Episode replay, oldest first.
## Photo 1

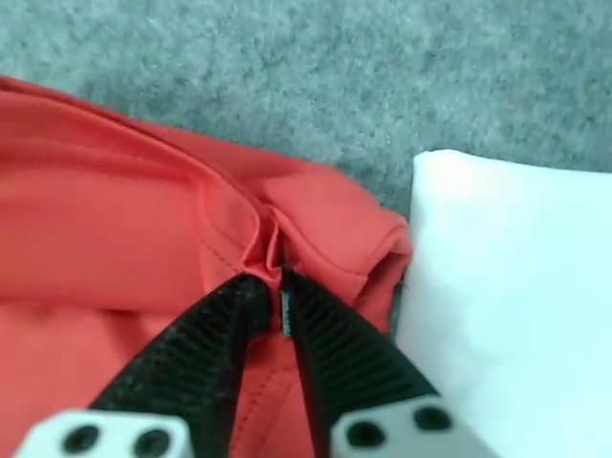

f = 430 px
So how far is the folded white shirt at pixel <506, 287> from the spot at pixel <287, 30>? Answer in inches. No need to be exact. 4 inches
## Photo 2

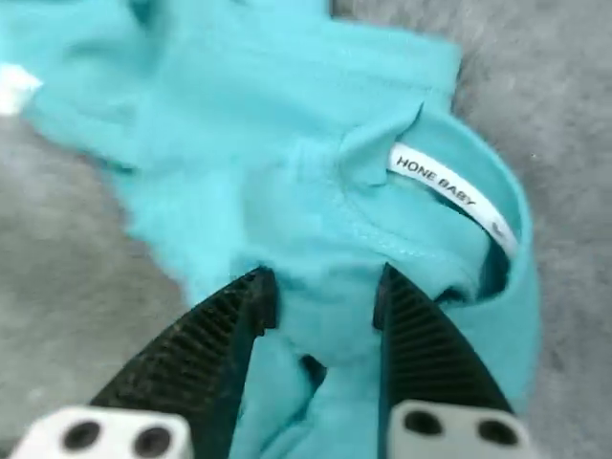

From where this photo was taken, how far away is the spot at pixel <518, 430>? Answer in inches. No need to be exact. 3 inches
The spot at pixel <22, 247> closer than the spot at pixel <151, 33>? no
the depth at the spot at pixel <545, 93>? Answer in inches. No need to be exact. 6 inches
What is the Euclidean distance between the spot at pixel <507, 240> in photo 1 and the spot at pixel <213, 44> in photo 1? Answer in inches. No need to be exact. 4 inches
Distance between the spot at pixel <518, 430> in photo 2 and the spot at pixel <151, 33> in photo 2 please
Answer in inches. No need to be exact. 6 inches
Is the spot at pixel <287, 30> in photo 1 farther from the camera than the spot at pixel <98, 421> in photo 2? yes
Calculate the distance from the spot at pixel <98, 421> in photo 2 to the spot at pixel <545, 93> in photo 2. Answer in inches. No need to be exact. 6 inches
